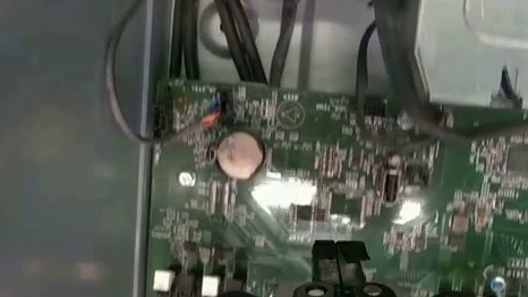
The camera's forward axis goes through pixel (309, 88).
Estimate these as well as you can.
Could you estimate the x, y, z coordinates of the round coin battery relative to the camera? I'd like them in cm, and the axes are x right, y up, z backward.
Answer:
(-3.0, -2.9, -19.5)
